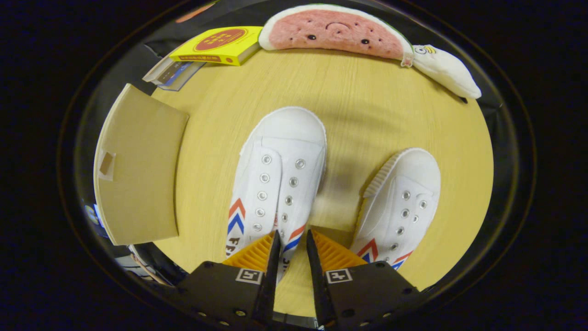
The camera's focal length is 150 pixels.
For this image, is the point at (330,87) less than 7.9 centimeters away from the camera? No.
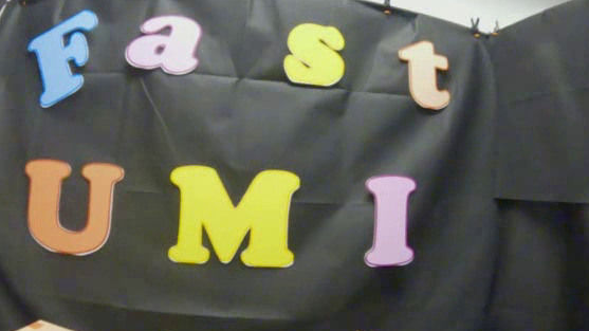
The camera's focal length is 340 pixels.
For this image, is the point at (157,5) less than 200 centimeters away from the camera? Yes.
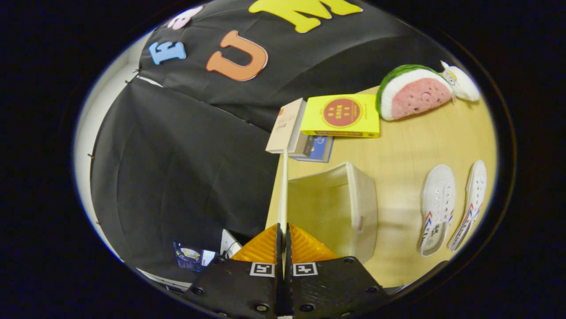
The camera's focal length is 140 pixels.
For this image, is the point at (253,249) less than 5.1 centimeters away from the camera? No.
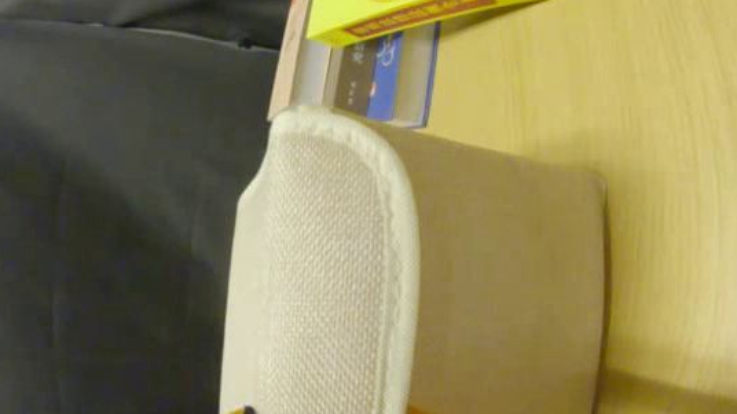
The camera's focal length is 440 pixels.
For this image, is the point at (712,168) less than 9 centimeters away from the camera? No.
